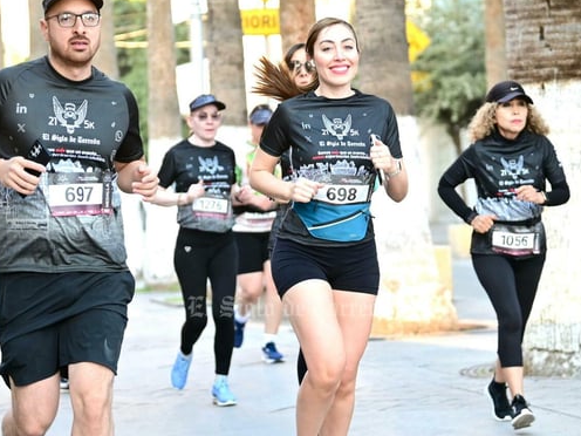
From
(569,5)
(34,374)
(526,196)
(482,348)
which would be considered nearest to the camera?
(34,374)

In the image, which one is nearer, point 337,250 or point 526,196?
point 337,250

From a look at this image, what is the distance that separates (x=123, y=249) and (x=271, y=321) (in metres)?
7.19

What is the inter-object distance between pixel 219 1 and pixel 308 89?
1254cm

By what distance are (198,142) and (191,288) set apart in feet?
3.56

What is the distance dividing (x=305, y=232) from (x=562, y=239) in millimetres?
4651

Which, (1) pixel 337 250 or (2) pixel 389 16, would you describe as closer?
(1) pixel 337 250

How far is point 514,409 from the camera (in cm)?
900

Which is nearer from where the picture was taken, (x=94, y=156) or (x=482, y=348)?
(x=94, y=156)

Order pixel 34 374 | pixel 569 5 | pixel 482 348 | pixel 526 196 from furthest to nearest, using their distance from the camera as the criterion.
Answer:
pixel 482 348 → pixel 569 5 → pixel 526 196 → pixel 34 374

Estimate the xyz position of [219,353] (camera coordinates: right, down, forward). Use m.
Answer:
(-0.48, 0.91, 11.04)

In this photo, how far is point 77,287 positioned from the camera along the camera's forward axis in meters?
6.21

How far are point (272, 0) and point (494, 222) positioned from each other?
1557cm

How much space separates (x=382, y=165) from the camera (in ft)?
23.0

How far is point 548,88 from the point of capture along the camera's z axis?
11.5 metres

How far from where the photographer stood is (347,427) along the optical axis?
23.6 ft

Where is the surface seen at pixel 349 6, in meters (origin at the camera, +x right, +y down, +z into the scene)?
(1.71, -6.14, 47.87)

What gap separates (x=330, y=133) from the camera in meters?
7.18

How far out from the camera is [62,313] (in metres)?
6.18

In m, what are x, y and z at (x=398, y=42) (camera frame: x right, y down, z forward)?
(1.03, -1.67, 15.73)

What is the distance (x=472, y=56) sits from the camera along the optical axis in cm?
4096

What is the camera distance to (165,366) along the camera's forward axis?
13.5 metres

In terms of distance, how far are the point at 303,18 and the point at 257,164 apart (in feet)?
37.9
